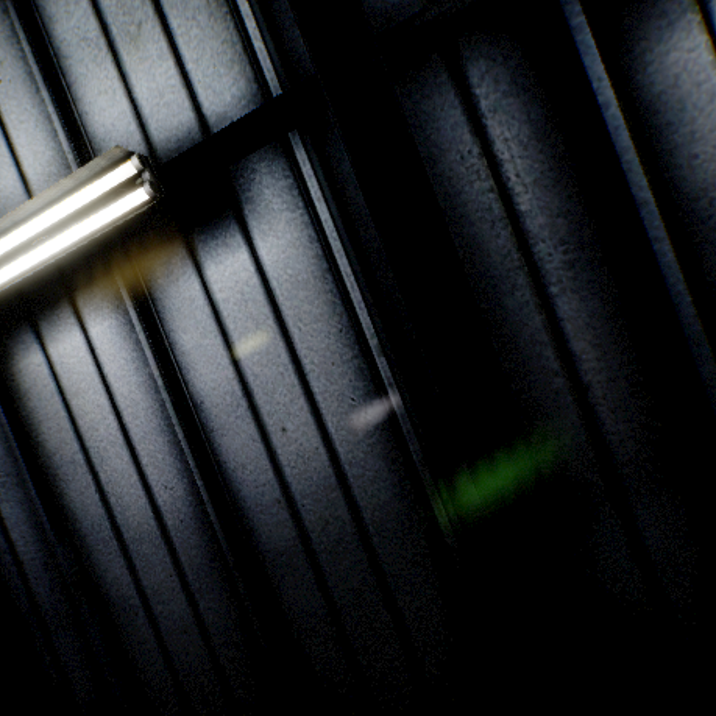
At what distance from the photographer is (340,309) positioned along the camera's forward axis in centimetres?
307

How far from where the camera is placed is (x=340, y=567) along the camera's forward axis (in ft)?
10.6

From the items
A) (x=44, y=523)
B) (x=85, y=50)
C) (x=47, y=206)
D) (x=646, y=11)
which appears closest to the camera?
(x=646, y=11)

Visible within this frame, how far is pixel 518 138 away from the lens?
9.19 feet

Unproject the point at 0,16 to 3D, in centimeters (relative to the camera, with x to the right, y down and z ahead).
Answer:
(-250, -238, 331)

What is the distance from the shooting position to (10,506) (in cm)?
374

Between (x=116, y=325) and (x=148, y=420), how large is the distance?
0.71 m

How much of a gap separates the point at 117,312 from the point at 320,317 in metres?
1.48

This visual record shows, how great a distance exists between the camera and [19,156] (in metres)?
3.39

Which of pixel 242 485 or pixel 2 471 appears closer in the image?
pixel 242 485

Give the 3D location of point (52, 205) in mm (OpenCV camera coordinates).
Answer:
(-1867, -925, 2882)

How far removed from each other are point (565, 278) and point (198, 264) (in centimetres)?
219

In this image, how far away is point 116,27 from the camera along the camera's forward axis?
316cm

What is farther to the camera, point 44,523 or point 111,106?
point 44,523

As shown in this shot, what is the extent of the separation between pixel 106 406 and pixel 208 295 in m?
1.17

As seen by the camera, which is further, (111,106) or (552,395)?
(111,106)

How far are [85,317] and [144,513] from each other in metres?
1.50

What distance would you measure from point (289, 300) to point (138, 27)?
201cm

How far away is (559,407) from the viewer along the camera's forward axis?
290cm

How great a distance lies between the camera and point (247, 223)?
3127 mm

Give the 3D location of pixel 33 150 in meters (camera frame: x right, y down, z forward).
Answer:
(-2.31, -1.47, 3.36)

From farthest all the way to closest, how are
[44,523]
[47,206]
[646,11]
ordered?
1. [44,523]
2. [47,206]
3. [646,11]

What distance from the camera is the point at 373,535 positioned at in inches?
125
